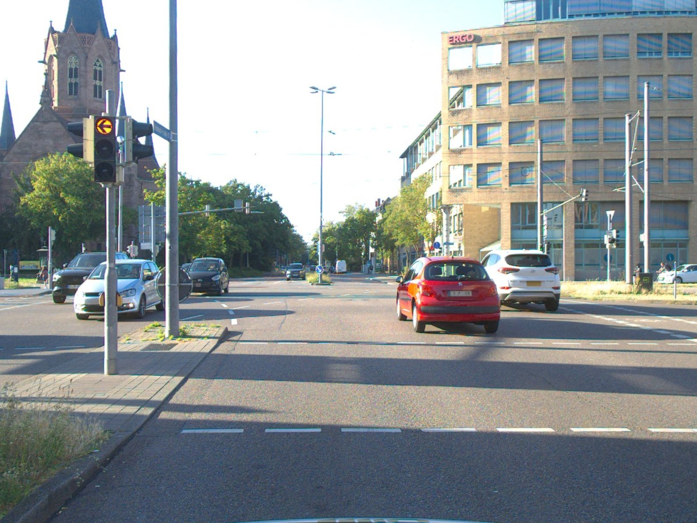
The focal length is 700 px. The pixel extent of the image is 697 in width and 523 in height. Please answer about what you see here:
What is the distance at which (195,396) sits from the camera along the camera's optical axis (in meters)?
7.76

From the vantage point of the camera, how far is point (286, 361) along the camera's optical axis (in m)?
10.2

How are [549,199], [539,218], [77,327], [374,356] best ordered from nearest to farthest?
[374,356] < [77,327] < [539,218] < [549,199]

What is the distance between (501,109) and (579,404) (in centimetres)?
6015

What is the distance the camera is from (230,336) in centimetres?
1340

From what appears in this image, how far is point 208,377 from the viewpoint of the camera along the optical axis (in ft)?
29.6

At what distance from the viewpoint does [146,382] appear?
8.55 m

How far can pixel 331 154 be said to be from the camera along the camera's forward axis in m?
29.0

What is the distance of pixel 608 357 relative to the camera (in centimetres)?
1093

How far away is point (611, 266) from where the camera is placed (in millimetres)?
63523

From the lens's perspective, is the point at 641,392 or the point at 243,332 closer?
the point at 641,392

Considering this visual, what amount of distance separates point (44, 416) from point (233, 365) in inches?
178

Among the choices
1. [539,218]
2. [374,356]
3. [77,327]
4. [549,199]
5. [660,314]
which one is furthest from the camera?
[549,199]

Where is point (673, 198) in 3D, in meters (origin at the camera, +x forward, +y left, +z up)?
(62.94, -28.84, 5.28)

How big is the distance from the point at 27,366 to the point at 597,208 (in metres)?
60.3

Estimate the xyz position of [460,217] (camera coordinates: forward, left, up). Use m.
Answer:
(77.66, -12.37, 4.62)

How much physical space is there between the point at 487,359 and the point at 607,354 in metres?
2.04

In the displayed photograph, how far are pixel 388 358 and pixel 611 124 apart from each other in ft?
192

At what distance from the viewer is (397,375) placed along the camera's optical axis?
913 centimetres

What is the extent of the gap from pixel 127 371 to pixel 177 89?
577 centimetres

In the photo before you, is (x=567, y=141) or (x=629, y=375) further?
(x=567, y=141)

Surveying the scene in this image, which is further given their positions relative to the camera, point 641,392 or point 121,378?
point 121,378

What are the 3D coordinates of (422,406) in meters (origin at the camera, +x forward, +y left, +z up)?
(7.24, -0.76, -1.42)
